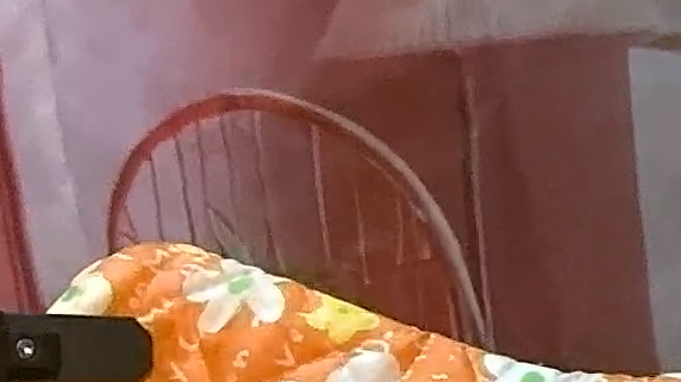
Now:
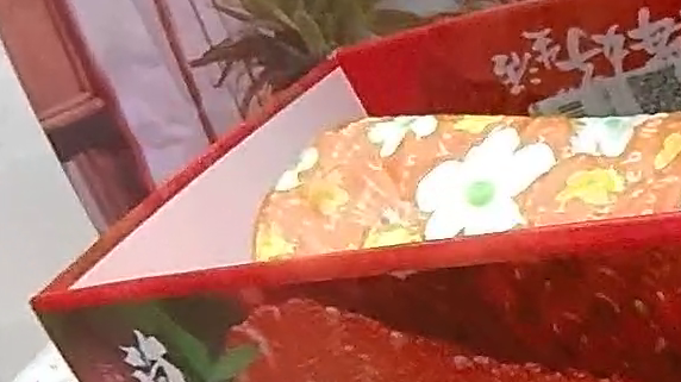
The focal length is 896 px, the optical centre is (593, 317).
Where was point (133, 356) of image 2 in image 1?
out of view
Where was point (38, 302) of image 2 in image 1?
out of view
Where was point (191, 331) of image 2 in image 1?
out of view
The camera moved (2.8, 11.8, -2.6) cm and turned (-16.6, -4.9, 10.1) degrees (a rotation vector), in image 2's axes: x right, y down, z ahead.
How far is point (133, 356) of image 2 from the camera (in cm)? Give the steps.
Same point in image 1: out of view, so can't triangulate
Estimated depth ≈ 26.8 cm
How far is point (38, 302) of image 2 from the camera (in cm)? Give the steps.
Same point in image 1: out of view, so can't triangulate
Estimated depth ≈ 27.5 cm
